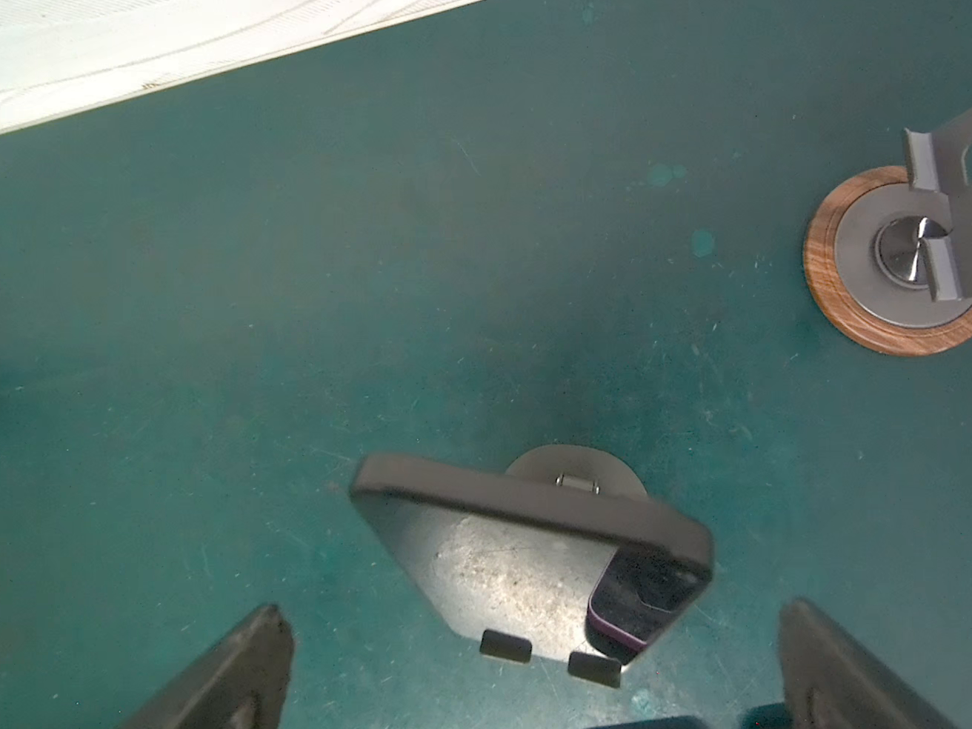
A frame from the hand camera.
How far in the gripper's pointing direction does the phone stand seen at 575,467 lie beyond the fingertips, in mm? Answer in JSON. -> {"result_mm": 144}
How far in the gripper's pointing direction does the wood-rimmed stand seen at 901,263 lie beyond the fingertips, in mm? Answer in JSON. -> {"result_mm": 173}
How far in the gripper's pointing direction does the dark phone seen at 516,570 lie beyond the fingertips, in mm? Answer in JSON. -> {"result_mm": 19}
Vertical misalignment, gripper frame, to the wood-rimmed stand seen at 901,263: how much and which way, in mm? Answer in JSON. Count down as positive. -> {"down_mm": -12}
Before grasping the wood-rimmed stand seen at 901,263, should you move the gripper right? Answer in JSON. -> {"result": true}
